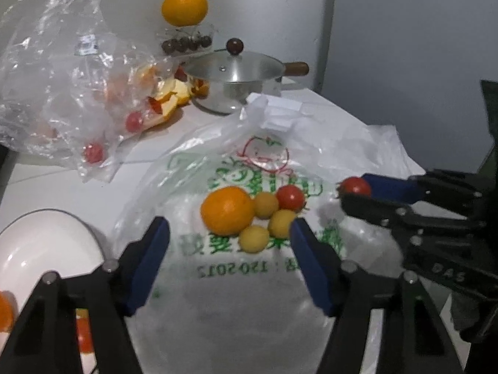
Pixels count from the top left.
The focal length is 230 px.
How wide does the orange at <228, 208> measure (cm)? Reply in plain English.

4 centimeters

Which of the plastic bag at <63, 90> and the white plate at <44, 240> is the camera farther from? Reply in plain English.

The plastic bag.

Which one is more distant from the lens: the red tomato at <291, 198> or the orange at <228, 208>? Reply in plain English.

The red tomato lies farther out.

